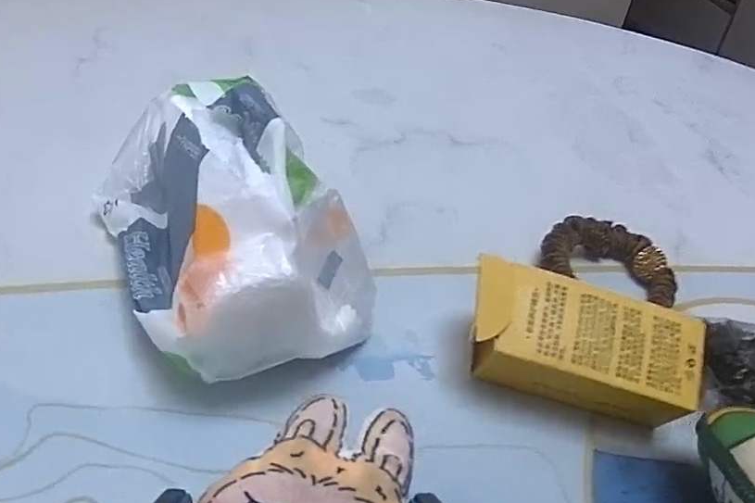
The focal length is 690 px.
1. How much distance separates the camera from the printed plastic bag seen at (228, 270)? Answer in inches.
6.9 in
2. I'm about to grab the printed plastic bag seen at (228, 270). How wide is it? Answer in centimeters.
7.1 cm
